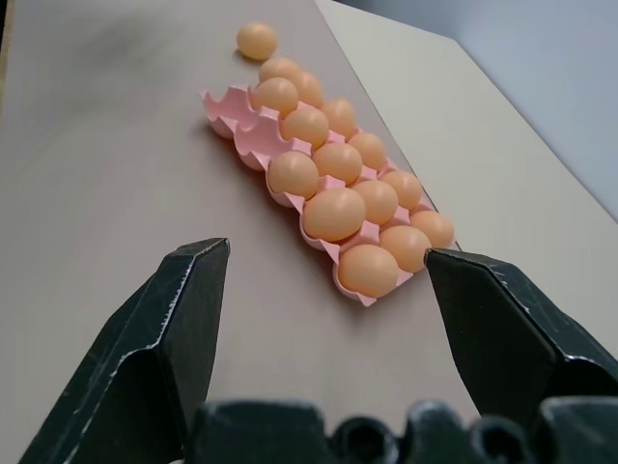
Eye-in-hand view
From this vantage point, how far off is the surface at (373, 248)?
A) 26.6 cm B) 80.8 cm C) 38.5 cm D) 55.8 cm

A

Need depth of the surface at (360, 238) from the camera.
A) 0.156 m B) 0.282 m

B

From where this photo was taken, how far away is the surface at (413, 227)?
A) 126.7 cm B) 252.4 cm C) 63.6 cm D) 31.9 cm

D

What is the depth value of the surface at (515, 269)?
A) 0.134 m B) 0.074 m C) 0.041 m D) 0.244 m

B

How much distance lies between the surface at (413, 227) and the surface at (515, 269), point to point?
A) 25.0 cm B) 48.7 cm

A

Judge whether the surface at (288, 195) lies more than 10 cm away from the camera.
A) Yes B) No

A

